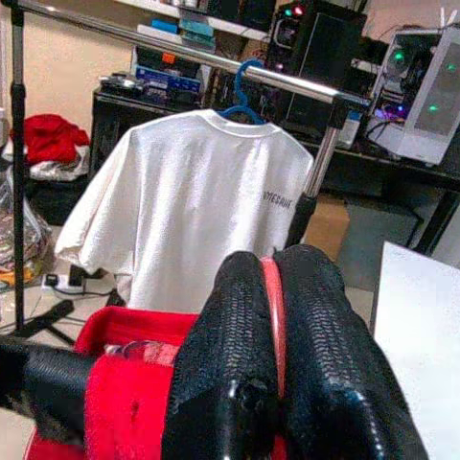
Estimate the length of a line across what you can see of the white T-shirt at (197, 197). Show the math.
True span: about 38.1 cm
Edge pixels: (127, 301), (248, 124)
Span in the image = sqrt((248 - 127)^2 + (301 - 124)^2) = 214 px
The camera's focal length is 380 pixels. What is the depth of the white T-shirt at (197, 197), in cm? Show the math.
Distance from the camera = focal length * true span / span in the image = 380 * 38.1 / 214 = 67.7 cm
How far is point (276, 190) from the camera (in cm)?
69.4
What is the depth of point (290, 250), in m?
0.094
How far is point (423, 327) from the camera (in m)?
0.420
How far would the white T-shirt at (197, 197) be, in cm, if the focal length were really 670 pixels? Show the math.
Distance from the camera = focal length * true span / span in the image = 670 * 38.1 / 214 = 119.3 cm
